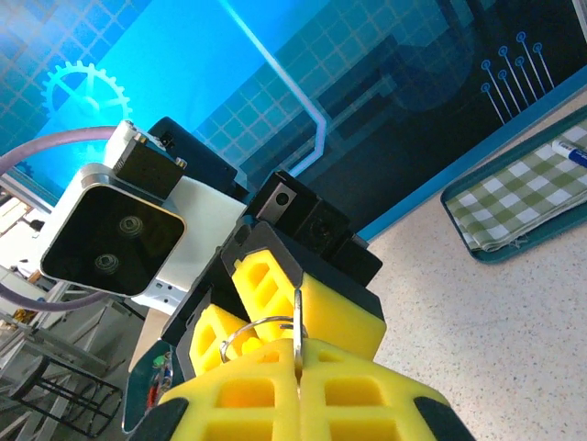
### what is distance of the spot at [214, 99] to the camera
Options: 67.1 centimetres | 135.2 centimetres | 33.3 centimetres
67.1 centimetres

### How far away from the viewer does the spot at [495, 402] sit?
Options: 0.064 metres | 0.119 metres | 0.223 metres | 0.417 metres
0.417 metres

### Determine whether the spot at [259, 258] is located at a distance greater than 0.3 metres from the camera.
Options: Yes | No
No

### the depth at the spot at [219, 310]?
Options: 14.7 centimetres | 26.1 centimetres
14.7 centimetres

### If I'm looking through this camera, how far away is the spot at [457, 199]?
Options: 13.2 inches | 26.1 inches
26.1 inches

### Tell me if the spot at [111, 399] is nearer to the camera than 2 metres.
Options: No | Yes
No

